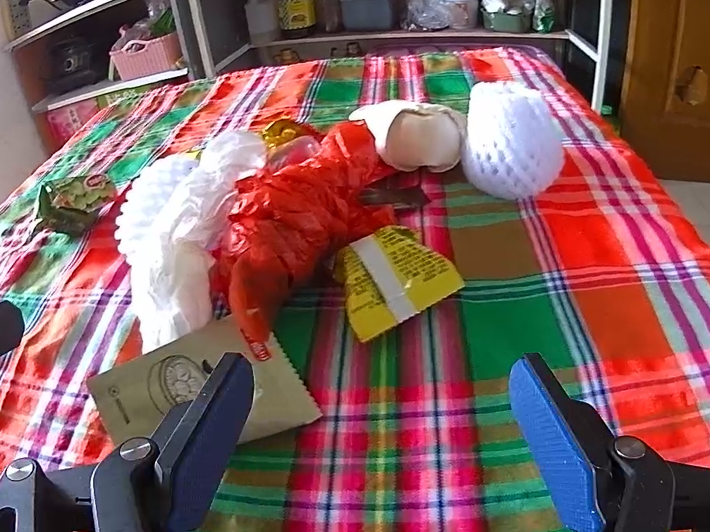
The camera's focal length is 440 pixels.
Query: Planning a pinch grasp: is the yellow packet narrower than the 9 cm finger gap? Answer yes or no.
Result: yes
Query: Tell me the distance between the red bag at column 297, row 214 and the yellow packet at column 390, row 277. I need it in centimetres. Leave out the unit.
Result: 4.8
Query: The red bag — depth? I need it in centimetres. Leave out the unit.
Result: 17.8
